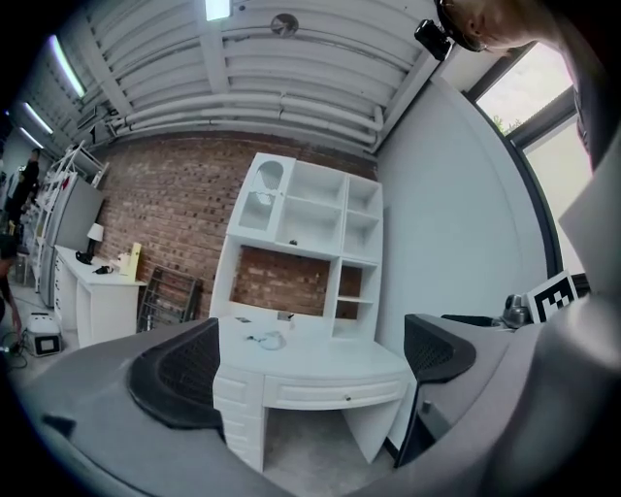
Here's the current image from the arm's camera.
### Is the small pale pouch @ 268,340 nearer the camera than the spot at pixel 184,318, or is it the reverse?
The small pale pouch @ 268,340

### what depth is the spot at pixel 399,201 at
Around 112.7 cm

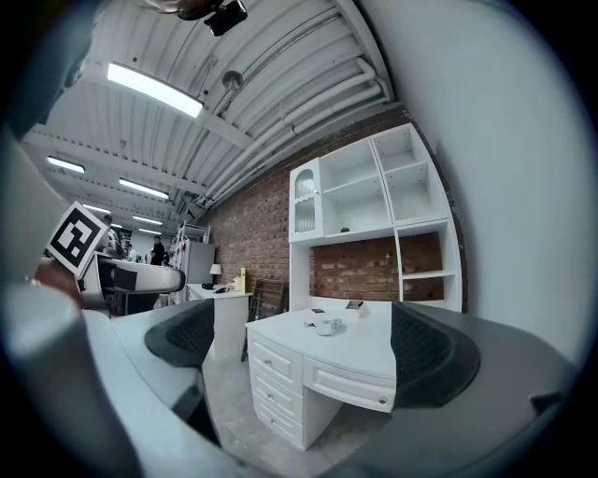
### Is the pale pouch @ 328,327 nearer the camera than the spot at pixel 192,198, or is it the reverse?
The pale pouch @ 328,327

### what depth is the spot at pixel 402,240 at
Around 83.8 cm

